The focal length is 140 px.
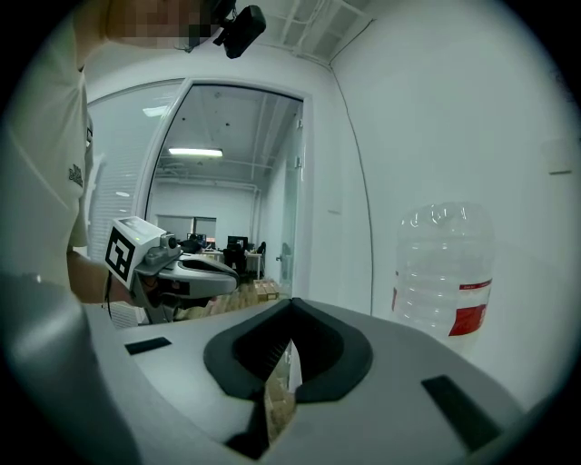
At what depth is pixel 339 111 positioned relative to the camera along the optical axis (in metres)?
0.85

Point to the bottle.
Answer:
[445, 273]

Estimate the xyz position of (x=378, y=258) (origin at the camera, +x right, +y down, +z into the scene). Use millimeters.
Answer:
(410, 130, 582)

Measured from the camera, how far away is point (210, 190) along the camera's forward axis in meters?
3.79

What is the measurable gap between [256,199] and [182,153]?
7.926 ft

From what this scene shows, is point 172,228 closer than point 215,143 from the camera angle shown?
No

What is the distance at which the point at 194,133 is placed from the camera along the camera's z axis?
246.4 cm

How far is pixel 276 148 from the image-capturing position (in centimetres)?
311.7

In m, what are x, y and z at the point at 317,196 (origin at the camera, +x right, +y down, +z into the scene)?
(0.156, -0.210, 0.811)

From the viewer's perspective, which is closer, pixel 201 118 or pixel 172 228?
pixel 201 118

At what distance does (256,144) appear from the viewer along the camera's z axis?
289.2cm

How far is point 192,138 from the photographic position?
8.544 feet

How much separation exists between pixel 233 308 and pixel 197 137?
3.92 meters

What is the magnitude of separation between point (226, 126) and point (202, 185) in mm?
2042

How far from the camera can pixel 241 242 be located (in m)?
3.75

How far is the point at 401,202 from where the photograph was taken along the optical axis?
482mm

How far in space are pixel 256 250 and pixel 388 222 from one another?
3710 millimetres

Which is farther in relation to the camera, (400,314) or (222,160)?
(222,160)
